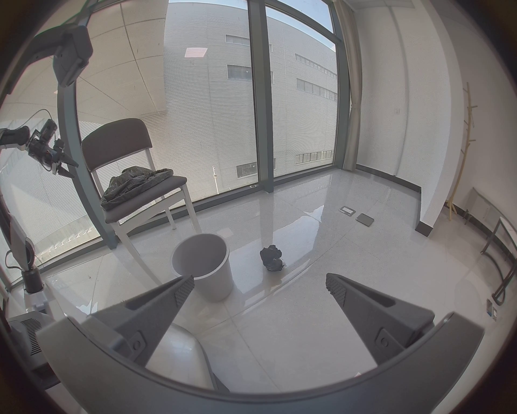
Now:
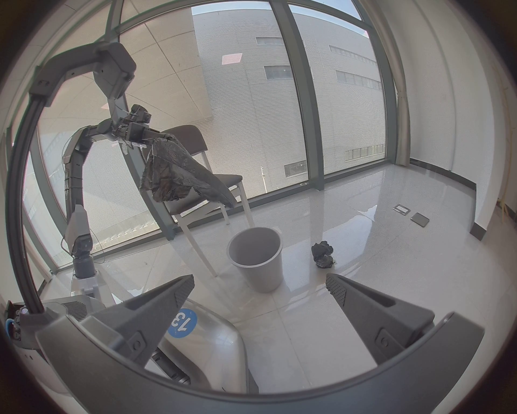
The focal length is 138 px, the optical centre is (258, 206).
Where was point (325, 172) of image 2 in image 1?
[275, 175]
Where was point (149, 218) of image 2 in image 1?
[90, 223]
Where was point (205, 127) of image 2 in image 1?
[157, 121]
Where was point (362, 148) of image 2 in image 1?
[312, 154]
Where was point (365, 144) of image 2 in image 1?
[315, 149]
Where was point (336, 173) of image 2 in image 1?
[285, 176]
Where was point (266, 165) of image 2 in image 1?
[216, 165]
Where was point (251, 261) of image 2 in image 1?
[199, 270]
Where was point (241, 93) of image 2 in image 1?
[196, 88]
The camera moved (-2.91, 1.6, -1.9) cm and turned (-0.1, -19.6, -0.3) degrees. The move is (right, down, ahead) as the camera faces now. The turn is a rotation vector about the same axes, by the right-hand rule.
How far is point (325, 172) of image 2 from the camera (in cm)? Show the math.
In image 1: (275, 175)
Lens distortion: too large to triangulate
Depth by eye ≈ 140.8 cm
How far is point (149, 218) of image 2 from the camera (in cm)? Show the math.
In image 1: (90, 223)
Lens distortion: too large to triangulate
Depth by eye ≈ 113.4 cm
